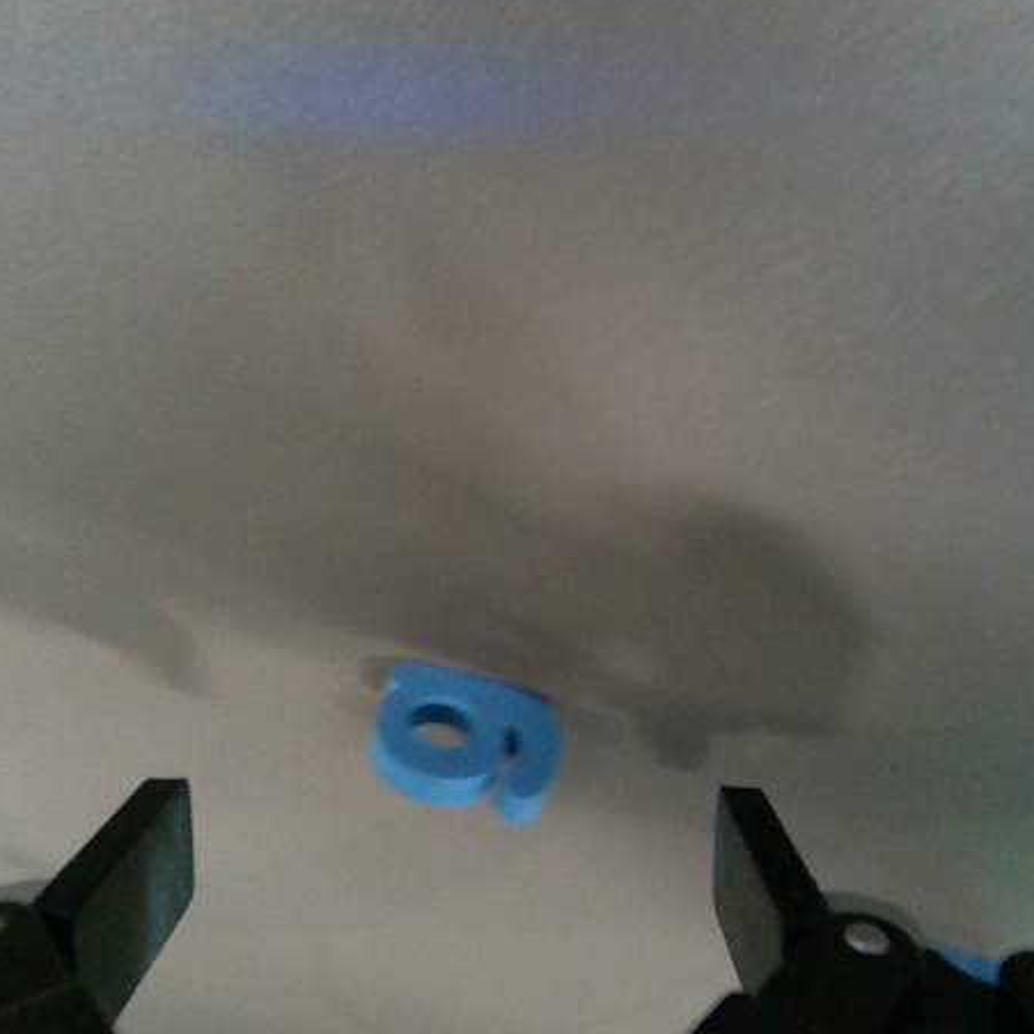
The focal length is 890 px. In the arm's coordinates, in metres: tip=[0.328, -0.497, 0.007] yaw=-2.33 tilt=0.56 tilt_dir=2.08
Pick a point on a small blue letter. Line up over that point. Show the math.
Small blue letter: pixel (507, 725)
Going straight down, the gripper lands at: (474, 756)
Error right in the picture ≈ 0.008 m
Error up in the picture ≈ 0.020 m
Picture right, in the arm's axes = (cos(yaw), sin(yaw)) = (cos(-2.33), sin(-2.33)) = (-0.688, -0.725)
Picture up, in the arm's axes = (-sin(yaw), cos(yaw)) = (0.725, -0.688)
Move = error right · picture right + error up · picture up = 0.008 · (-0.688, -0.725) + 0.020 · (0.725, -0.688) = (0.009, -0.020) m
Goal = tip + move = (0.328, -0.497) + (0.009, -0.020) = (0.337, -0.517) m
Distance to move = √(0.009² + (-0.020)²) = 0.022 m
Lined up before the move (within 0.02 m)? 0.022 ≥ 0.02, so no
